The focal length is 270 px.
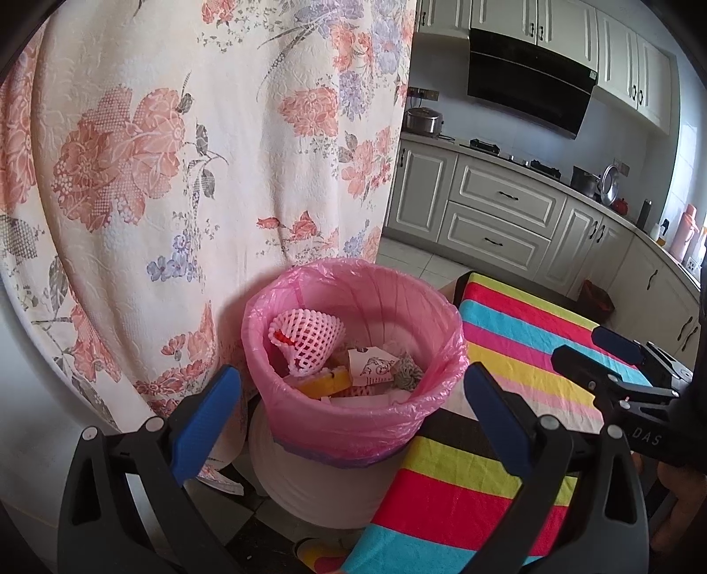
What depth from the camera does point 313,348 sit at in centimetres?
32.0

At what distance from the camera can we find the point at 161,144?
0.422ft

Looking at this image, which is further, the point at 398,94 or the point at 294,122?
the point at 398,94

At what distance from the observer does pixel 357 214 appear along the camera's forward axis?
1.677 ft

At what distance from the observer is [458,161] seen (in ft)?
4.766

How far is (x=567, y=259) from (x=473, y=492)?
1.773m

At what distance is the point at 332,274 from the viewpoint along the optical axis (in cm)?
38.3

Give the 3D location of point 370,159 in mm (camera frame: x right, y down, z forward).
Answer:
(37, -250, 477)

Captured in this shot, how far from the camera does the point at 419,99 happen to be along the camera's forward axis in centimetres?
176.5

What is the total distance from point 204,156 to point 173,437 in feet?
0.762

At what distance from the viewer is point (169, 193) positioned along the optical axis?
0.490 ft

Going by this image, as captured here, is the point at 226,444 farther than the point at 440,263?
No

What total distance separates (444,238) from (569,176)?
1153 mm

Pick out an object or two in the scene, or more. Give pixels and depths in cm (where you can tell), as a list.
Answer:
- pink bag (283, 411): 21.2 cm
- pink foam fruit net (305, 336)
- floral curtain (177, 155): 14.7 cm

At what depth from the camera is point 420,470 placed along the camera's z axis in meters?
0.228

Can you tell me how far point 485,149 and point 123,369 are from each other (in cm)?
198.3

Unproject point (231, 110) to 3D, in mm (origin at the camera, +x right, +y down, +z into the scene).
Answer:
(-116, -174, 202)

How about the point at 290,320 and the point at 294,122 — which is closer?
the point at 294,122
